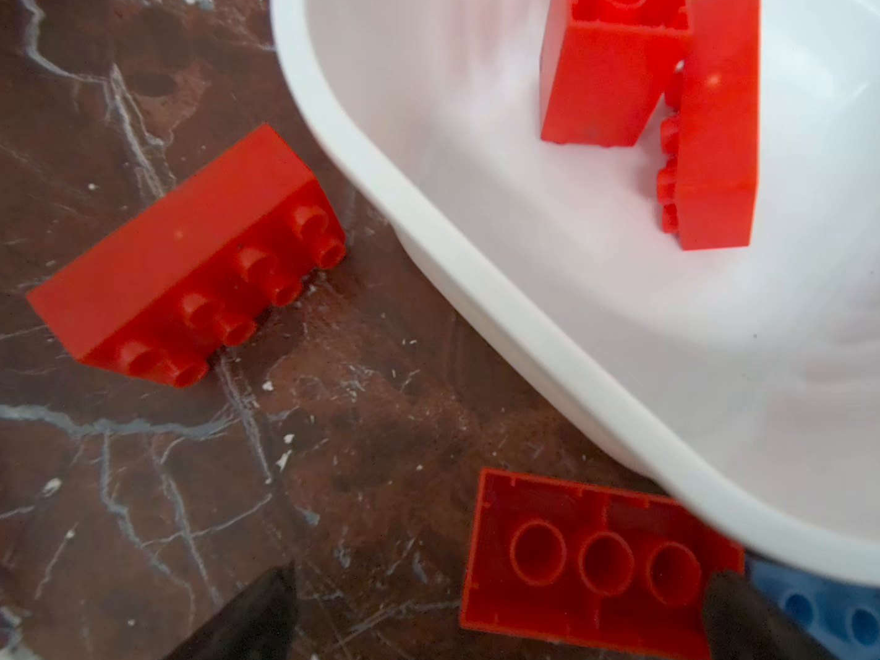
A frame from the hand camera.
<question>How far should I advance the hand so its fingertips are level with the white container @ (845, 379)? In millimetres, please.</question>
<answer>Approx. 33 millimetres.</answer>
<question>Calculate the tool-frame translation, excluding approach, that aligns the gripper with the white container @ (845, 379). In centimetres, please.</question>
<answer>Aligning the claw with the white container @ (845, 379) in the tool frame takes 9.5 centimetres right and 3.1 centimetres up.</answer>
